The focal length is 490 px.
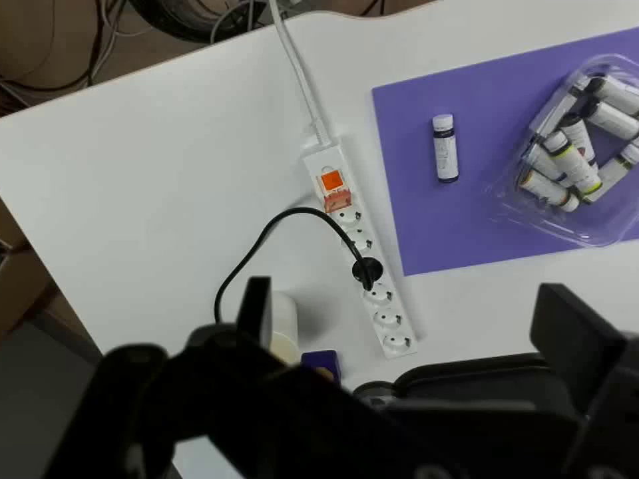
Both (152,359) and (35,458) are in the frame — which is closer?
(152,359)

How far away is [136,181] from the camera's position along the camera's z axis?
0.632 m

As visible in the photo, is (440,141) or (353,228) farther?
(353,228)

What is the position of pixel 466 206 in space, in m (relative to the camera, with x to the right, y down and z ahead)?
(0.187, -0.042, 0.624)

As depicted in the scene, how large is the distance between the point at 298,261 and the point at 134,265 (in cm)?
23.5

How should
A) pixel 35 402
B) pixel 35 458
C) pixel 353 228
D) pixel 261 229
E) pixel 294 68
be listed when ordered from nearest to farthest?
1. pixel 294 68
2. pixel 353 228
3. pixel 261 229
4. pixel 35 458
5. pixel 35 402

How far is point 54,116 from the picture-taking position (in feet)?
1.960

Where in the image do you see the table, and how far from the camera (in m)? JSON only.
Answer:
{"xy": [171, 173], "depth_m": 0.624}

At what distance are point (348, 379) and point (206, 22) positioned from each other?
1.004 meters

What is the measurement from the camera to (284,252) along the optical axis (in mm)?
669

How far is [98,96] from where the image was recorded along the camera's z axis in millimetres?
583

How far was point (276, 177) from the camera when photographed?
62.0 centimetres

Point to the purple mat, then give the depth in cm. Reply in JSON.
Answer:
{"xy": [436, 227], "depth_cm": 64.1}

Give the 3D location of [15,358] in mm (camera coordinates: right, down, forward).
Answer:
(-970, 380, 1546)

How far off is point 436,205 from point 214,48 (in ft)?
1.075

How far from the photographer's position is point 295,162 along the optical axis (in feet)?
1.997

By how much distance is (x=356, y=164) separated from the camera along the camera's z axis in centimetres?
60.6

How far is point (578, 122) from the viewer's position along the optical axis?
545 mm

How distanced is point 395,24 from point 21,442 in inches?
59.51
